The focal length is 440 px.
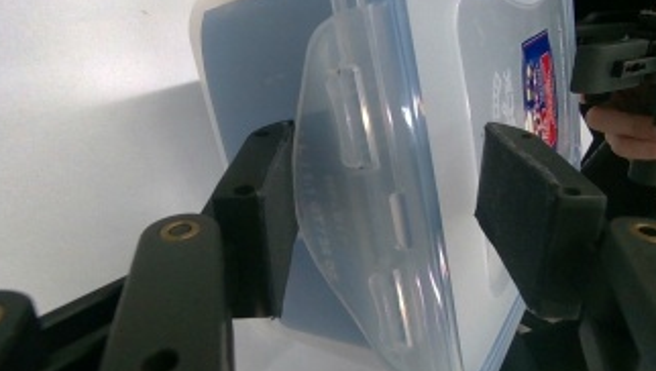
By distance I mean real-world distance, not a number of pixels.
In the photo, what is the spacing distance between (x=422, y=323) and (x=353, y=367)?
0.074 metres

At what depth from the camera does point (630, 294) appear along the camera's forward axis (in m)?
0.060

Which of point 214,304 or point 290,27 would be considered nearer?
point 214,304

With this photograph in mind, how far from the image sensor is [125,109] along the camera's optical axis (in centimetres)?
13.6

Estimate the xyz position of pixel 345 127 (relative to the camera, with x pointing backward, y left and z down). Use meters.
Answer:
(-0.095, -0.004, -0.013)

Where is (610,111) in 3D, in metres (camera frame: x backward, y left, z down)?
(-0.261, -0.176, -0.046)

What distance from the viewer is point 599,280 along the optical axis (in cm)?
7.2

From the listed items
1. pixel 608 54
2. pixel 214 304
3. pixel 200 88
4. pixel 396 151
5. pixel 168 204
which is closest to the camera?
pixel 214 304

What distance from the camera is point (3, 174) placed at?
110mm

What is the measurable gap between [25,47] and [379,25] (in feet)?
0.324

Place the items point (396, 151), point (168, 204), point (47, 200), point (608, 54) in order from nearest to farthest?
point (396, 151) → point (47, 200) → point (168, 204) → point (608, 54)

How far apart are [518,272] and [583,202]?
22mm

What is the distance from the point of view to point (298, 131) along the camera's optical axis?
107 mm

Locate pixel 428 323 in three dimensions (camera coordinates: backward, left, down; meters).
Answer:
(-0.099, -0.023, 0.031)

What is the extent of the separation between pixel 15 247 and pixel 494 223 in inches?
4.35

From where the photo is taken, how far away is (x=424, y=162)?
0.091 meters

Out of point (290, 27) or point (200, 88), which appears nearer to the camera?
point (290, 27)

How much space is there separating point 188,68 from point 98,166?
1.94 inches

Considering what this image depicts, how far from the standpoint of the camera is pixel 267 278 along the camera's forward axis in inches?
3.19

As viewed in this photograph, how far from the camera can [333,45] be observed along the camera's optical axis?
9.2 centimetres

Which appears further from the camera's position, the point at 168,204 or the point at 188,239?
the point at 168,204

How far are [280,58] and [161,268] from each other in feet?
0.225

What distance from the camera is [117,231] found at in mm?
123
